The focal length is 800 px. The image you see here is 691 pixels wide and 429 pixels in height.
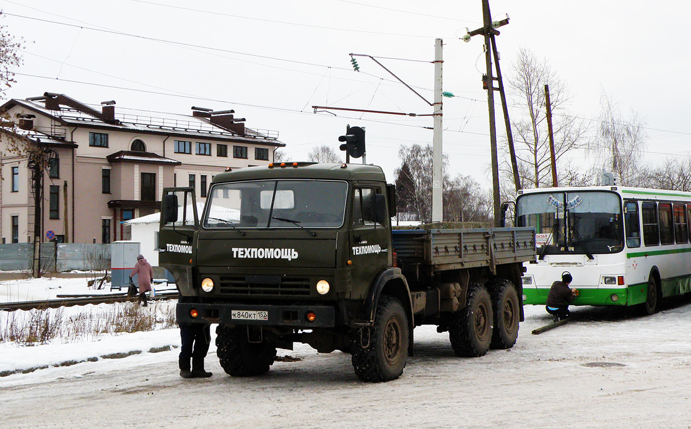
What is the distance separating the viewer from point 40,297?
28.3m

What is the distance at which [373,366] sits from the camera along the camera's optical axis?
364 inches

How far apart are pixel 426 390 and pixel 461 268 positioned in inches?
110

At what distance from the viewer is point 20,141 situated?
1125 inches

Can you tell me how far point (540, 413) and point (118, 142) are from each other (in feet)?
201

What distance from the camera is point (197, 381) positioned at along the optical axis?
32.2ft

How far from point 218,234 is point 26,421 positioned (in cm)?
285

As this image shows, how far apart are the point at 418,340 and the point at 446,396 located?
573 cm

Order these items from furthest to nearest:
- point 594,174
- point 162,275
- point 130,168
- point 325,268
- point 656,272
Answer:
1. point 130,168
2. point 594,174
3. point 162,275
4. point 656,272
5. point 325,268

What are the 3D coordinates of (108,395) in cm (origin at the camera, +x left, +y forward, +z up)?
(263, 887, -201)

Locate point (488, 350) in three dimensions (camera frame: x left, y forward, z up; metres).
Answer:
(-2.30, 12.78, -2.18)

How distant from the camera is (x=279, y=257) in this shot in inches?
347

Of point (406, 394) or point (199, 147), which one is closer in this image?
point (406, 394)

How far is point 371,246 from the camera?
30.5 feet

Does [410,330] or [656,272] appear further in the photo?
[656,272]

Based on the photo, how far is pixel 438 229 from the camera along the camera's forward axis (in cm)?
1069

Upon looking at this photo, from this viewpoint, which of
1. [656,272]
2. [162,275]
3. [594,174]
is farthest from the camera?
[594,174]

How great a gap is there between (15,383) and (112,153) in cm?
5675

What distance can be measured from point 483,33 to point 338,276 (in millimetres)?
19255

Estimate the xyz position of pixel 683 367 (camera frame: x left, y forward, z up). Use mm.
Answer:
(-4398, 10351, -1992)

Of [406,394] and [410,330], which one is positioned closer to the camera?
[406,394]

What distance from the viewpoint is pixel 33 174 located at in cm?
5474

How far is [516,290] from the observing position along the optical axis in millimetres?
13763
